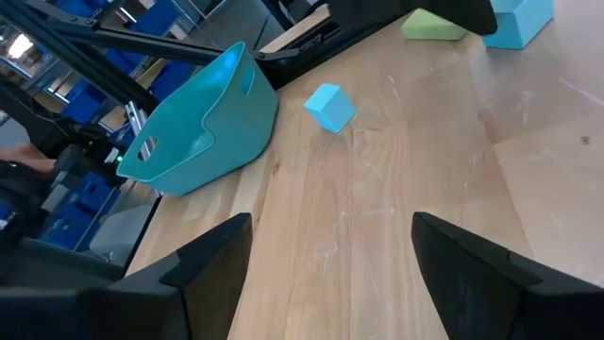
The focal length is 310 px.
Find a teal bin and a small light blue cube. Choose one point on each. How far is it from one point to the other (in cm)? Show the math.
Teal bin: at (204, 123), depth ≈ 29.0 cm
Small light blue cube: at (329, 105), depth ≈ 26.4 cm
Gap in the image plane ≈ 11.6 cm
Depth gap = 29.0 - 26.4 = 2.6 cm
Distance = √(gap in the image plane² + depth gap²) = √(11.6² + 2.6²) = 11.9 cm
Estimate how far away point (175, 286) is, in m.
0.06
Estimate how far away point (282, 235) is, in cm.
24.5
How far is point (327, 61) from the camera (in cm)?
37.8
